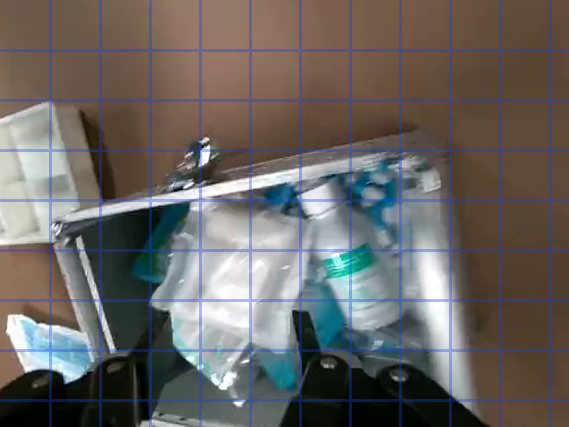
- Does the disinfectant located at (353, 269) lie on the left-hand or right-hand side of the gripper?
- Right.
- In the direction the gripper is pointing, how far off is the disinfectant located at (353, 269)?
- 3.4 inches.
